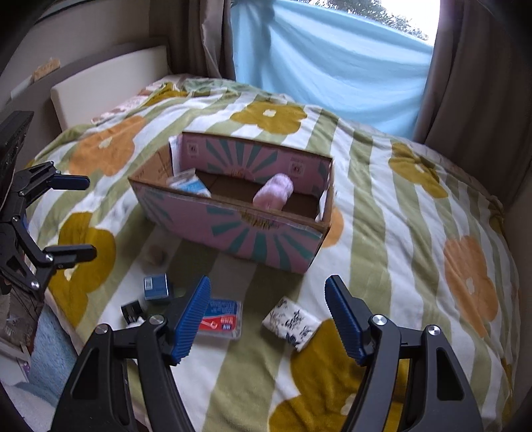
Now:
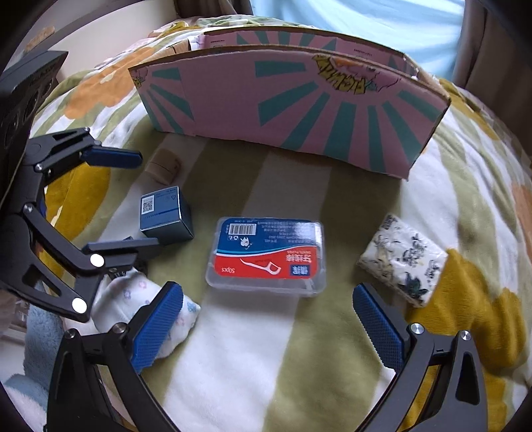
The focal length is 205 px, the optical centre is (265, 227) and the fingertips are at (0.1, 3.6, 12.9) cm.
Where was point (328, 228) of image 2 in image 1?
[248, 303]
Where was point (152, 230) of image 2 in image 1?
[151, 299]
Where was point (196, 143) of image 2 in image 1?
[175, 239]
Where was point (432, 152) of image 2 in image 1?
[344, 241]
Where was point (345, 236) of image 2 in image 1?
[257, 308]
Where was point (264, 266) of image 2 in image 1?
[209, 323]
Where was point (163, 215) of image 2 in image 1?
[158, 291]
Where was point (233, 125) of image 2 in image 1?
[197, 234]
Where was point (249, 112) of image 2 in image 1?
[206, 229]
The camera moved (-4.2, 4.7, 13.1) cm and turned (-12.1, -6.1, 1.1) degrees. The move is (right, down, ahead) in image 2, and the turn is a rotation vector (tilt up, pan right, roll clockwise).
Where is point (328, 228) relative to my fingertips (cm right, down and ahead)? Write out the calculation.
In image 1: (248, 303)
Lens distortion: small
With the camera's turn undone = (248, 303) rotated by (12.1, 6.1, -1.1) degrees = (271, 257)
Parallax in x = 271 - 328 = -57 px
Pixels from centre = 271 - 265 = 6 px
Depth = (focal length * move right - pixels from centre * move ahead) / parallax = (205 * (-4.2) - 6 * 13.1) / (-57) = (-861 - 78.6) / (-57) = -939.6 / (-57) = 16.5 cm
Right of the camera = (x - centre x) * depth / focal length = (328 - 265) * 16.5 / 205 = 5.1 cm
Down from the camera = (y - centre y) * depth / focal length = (228 - 227) * 16.5 / 205 = 0.1 cm
Offset = (right, down, depth) - fingertips = (5.1, 0.1, 16.5) - (0.1, 3.6, 12.9) = (5.0, -3.5, 3.6) cm
Between the fingers? no
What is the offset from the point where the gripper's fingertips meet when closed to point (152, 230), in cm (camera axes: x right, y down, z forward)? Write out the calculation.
In image 1: (151, 299)
Lens distortion: too large to triangulate
Estimated depth ≈ 14.3 cm
Right of the camera ≈ -8.9 cm
Down from the camera ≈ 0.3 cm
Offset = (right, down, depth) - fingertips = (-8.9, 0.3, 14.3) - (0.1, 3.6, 12.9) = (-9.0, -3.3, 1.4) cm
Between the fingers? no
